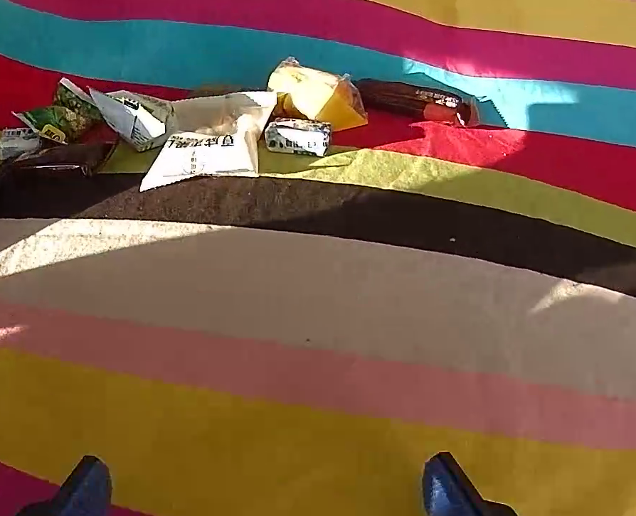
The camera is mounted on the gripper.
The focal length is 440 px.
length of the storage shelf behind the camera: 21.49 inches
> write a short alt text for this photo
several small packaged items lie in a loose row on a cloth, partly in sunlight.
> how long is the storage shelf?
21.49 inches
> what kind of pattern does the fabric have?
wide multicoloured stripes
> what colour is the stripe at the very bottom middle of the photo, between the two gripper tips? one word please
yellow
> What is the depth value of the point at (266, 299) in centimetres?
16.4 cm.
